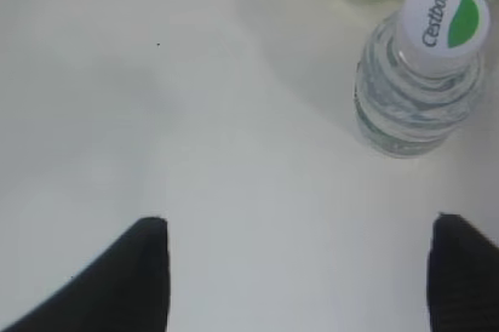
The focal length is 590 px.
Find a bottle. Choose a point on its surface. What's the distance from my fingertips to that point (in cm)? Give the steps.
Where the fingertips would meet: pixel (297, 258), depth ≈ 12.0 cm
Bottle: pixel (422, 69), depth ≈ 22.2 cm
Ahead = object depth - fingertip depth = 22.2 - 12.0 = 10.2 cm
Right of the fingertips ≈ 4.8 cm
Down from the fingertips ≈ -4.4 cm
Straight-line distance = √(ahead² + right² + down²) = √(10.2² + 4.8² + (-4.4)²) = 12.1 cm
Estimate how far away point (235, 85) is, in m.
0.40
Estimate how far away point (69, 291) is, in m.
0.09
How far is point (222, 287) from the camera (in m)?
0.37
